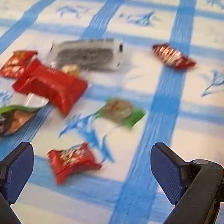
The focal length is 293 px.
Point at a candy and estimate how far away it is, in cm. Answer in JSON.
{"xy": [74, 160], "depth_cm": 22.1}
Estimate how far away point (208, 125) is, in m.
0.255
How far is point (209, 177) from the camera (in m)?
0.082
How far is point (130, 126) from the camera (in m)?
0.262
